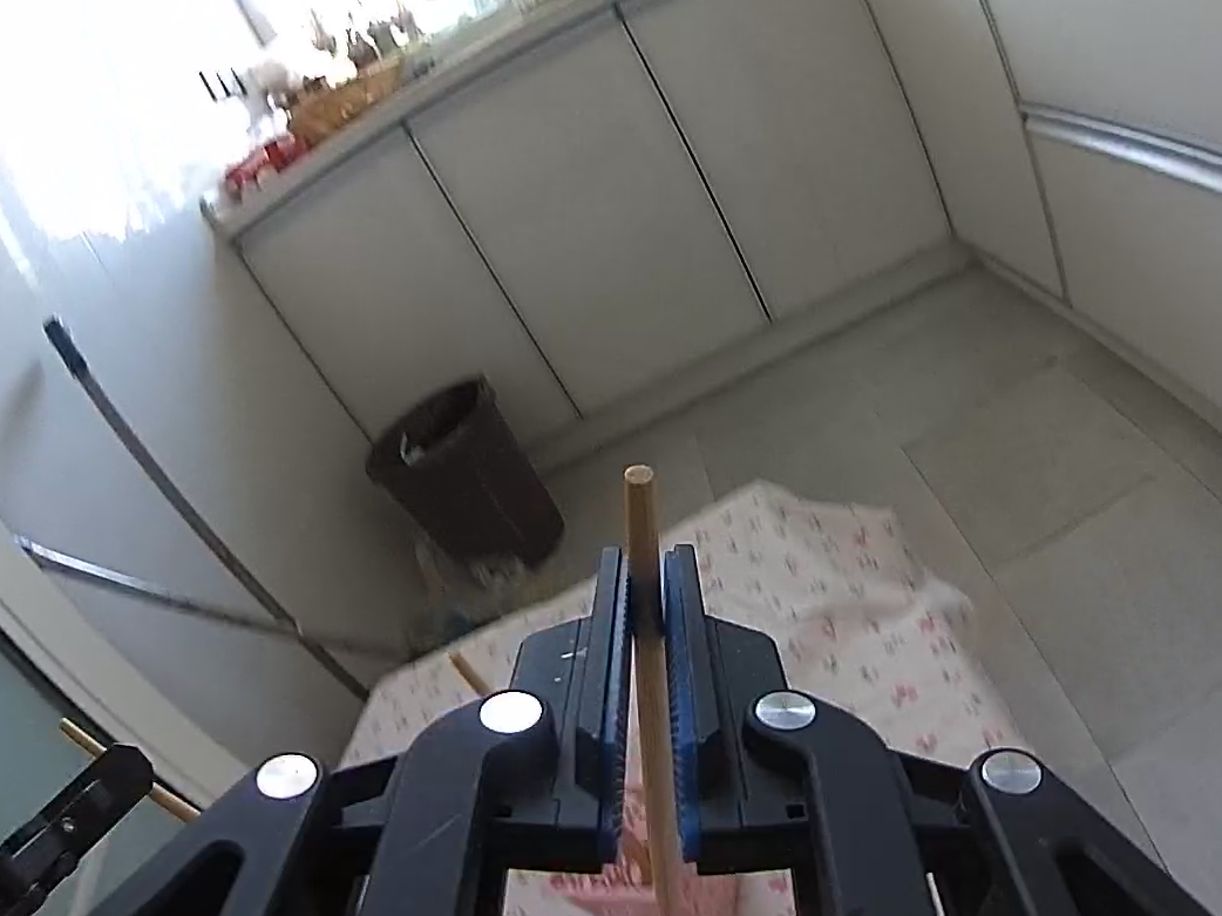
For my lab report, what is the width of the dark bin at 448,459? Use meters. About 0.220 m, judging by the image.
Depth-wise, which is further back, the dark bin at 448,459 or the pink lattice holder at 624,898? I'd go with the dark bin.
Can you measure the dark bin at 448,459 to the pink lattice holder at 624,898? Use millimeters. 845 mm or so.
